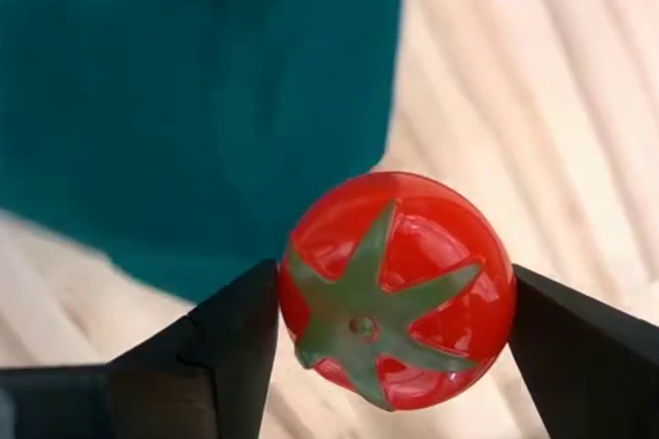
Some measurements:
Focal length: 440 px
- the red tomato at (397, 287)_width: 0.050m
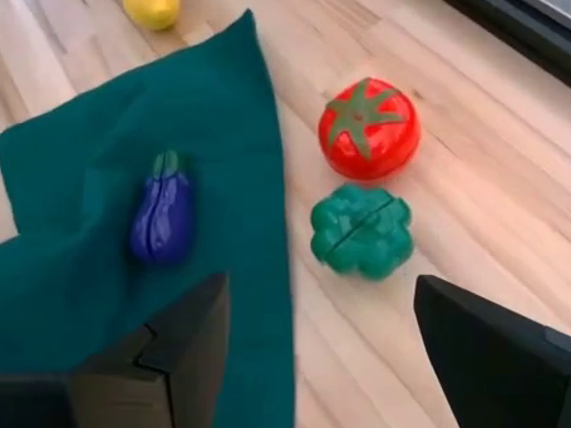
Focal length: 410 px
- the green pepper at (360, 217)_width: 0.047m
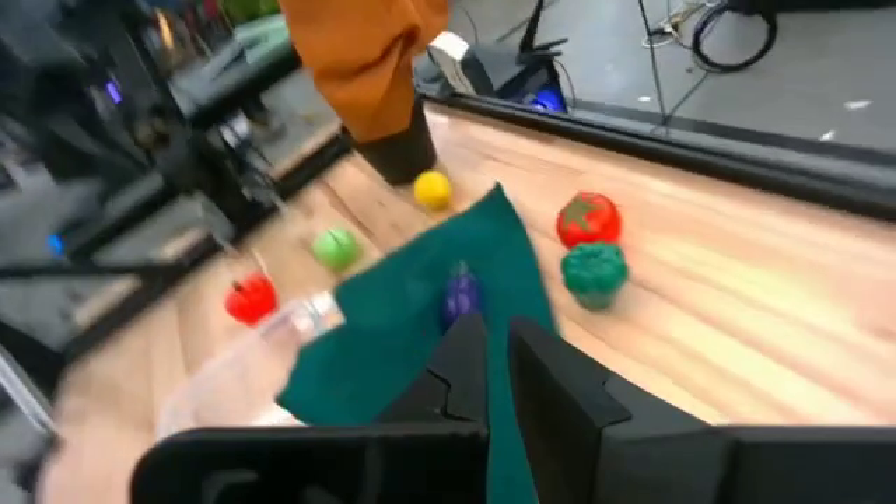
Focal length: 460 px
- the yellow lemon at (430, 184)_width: 0.046m
